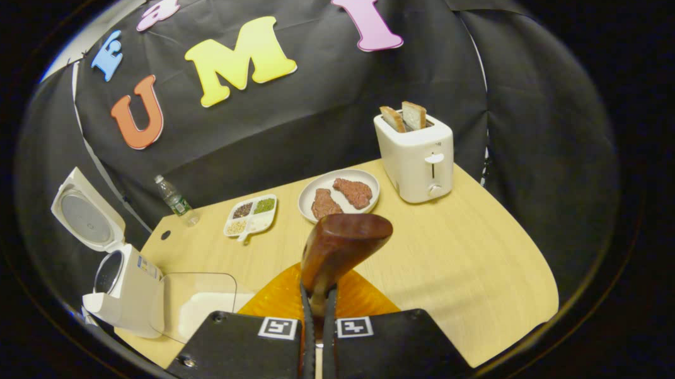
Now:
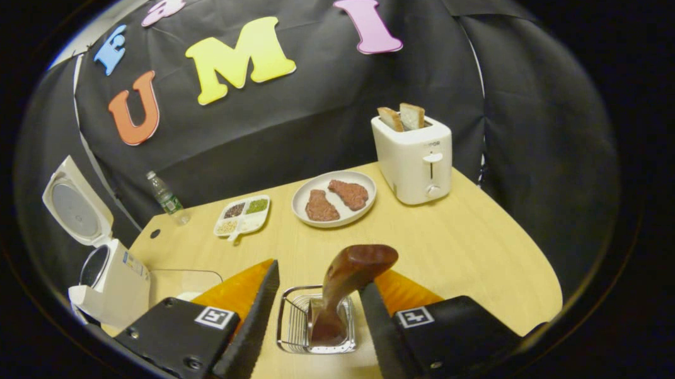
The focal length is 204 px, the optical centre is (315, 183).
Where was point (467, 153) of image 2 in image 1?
[470, 148]
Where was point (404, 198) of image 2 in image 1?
[407, 197]
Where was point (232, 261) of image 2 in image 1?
[242, 261]
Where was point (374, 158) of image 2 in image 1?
[378, 155]
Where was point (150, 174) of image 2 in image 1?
[158, 178]
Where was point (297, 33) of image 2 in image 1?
[296, 32]
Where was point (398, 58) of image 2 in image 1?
[399, 54]
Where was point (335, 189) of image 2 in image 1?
[340, 187]
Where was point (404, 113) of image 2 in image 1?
[406, 112]
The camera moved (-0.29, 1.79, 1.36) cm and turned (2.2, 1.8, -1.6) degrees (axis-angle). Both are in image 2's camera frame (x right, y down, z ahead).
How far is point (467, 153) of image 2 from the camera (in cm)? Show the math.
In image 1: (470, 148)
Lens distortion: too large to triangulate
Depth by eye ≈ 70.7 cm
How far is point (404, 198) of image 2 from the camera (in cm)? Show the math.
In image 1: (407, 197)
Lens distortion: too large to triangulate
Depth by eye ≈ 38.4 cm
